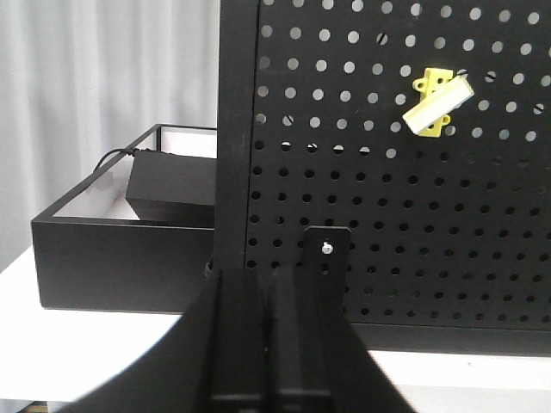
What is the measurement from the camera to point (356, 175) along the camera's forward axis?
0.260 metres

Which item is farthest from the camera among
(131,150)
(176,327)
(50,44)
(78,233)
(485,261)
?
(50,44)

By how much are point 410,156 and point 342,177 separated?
0.137ft

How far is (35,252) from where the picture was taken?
0.994 feet

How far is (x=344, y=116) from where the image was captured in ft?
0.808

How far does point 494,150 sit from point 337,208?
0.098m

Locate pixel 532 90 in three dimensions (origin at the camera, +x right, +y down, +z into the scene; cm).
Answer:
(15.1, -5.5, 24.2)

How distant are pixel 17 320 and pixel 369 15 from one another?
31.0 cm

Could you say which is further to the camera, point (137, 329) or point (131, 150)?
point (131, 150)

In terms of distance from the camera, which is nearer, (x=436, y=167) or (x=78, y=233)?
(x=436, y=167)

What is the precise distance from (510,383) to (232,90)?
0.875 ft

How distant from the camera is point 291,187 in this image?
0.850 feet

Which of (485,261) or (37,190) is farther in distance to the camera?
(37,190)

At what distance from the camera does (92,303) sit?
318mm

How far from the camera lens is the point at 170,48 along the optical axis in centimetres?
90.7

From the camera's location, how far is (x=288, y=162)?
0.254 meters

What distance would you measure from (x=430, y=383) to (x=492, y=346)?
0.055 meters

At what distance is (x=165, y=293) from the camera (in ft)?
1.041

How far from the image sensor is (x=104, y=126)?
95.1 cm

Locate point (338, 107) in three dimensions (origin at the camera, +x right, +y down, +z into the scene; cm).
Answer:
(4.2, -4.6, 24.4)

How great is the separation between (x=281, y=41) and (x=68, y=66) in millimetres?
859

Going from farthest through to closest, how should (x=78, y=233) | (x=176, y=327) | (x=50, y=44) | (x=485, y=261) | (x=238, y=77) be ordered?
(x=50, y=44)
(x=78, y=233)
(x=485, y=261)
(x=238, y=77)
(x=176, y=327)

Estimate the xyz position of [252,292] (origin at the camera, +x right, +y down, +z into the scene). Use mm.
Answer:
(-3, 24, 98)
